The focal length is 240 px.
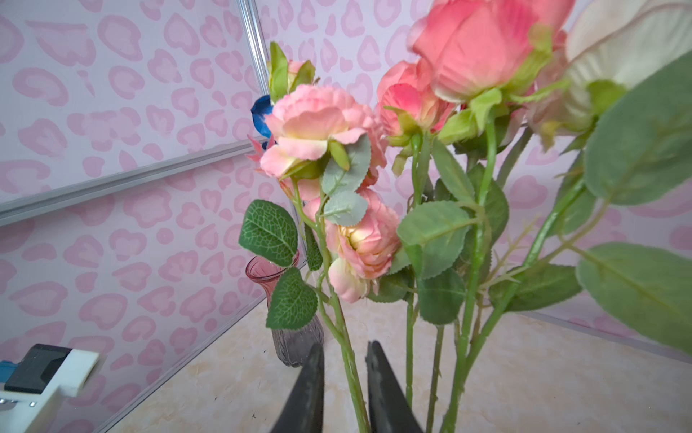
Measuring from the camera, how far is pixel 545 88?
121 mm

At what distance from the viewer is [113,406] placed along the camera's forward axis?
1.733ft

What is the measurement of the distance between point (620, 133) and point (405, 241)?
10.2cm

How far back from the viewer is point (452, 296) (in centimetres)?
13.3

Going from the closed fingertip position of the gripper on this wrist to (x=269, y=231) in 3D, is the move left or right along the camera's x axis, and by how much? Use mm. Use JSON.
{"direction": "left", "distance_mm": 41}

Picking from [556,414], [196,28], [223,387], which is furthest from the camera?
[196,28]

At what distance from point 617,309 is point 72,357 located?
376 mm

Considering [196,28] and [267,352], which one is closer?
[267,352]

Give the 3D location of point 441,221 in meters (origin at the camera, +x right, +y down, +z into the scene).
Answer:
(0.048, 0.002, 0.120)

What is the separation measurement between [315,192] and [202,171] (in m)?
0.584

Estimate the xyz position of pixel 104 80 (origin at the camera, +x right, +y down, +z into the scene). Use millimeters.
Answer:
(-461, -247, 466)

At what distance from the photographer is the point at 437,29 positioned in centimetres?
12.5

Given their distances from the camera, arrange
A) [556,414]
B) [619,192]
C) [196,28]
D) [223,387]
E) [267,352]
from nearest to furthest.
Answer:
[619,192]
[556,414]
[223,387]
[267,352]
[196,28]

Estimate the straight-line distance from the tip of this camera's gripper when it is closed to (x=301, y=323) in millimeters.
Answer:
41

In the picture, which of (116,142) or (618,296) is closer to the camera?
(618,296)

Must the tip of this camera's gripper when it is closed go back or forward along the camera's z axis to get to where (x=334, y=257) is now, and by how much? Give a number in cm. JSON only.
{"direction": "forward", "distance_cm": 5.3}

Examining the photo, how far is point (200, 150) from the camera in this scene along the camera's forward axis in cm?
60.9

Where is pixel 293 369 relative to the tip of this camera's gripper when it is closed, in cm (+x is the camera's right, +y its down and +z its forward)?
(-10.0, 23.8, 39.7)

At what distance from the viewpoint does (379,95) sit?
0.711 feet

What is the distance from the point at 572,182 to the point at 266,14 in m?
0.771

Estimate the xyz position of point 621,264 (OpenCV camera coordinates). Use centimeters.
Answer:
(12.2, 1.9, 10.6)

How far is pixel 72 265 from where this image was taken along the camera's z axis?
1.510 feet

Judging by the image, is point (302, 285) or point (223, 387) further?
point (223, 387)

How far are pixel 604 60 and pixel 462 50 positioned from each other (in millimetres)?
58

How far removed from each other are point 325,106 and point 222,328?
0.751 meters

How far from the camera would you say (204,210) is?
0.631m

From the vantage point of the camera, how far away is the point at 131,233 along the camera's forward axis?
1.712 feet
